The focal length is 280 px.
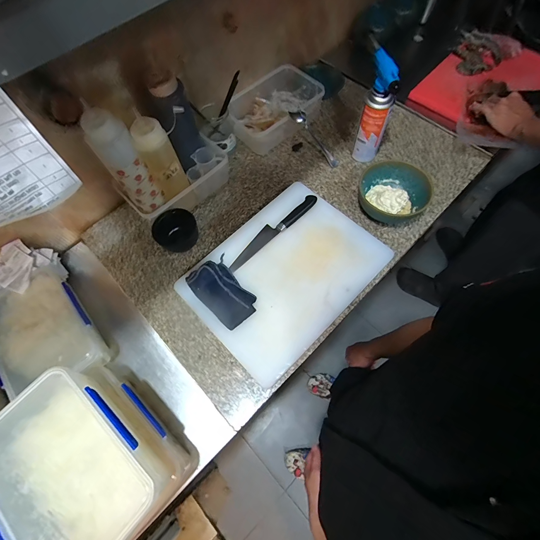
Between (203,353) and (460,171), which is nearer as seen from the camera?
(203,353)

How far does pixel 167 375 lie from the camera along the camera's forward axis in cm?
59.6

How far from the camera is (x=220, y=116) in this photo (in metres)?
0.720

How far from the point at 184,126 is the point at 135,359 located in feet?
1.708

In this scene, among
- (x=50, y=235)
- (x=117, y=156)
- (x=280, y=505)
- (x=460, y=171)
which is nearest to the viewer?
(x=117, y=156)

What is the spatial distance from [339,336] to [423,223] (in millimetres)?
973

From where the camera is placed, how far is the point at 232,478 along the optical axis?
1.264m

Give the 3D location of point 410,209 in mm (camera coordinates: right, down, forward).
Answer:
(334, -143, 675)

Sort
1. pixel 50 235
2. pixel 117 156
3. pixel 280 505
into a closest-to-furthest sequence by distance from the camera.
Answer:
pixel 117 156
pixel 50 235
pixel 280 505

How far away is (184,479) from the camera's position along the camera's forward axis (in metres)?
0.477

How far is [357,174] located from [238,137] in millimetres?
342

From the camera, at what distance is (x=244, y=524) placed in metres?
1.208

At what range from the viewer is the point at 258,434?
1.331m

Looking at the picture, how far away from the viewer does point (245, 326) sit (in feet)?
1.892

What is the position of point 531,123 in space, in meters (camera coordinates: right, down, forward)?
(0.609, -0.341, 0.663)

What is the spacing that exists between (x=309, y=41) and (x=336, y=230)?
0.609m

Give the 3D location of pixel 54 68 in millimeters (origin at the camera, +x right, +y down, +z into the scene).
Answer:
(-367, -344, 485)

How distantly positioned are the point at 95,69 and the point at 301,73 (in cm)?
51.8

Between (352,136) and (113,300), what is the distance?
77.7 cm

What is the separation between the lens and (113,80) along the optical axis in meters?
0.577

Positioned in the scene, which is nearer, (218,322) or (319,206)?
(218,322)

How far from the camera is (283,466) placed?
1.289 meters

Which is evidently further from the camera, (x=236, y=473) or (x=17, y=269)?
(x=236, y=473)
